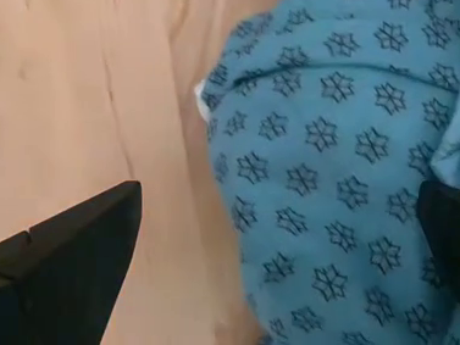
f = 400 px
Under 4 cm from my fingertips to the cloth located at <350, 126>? Yes.
